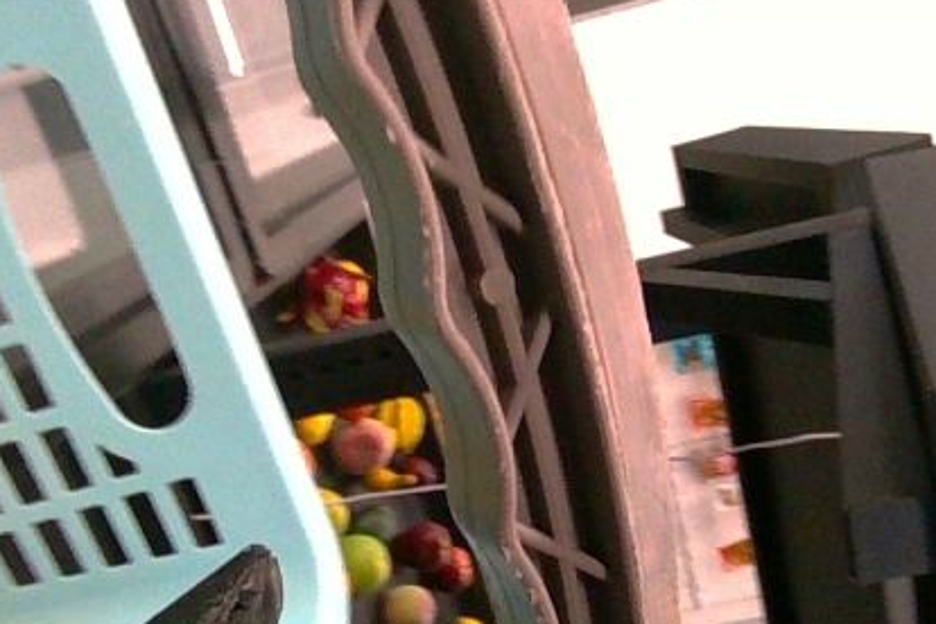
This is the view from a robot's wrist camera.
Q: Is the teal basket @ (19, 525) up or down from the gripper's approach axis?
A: down
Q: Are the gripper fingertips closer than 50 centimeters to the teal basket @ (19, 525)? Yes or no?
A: yes
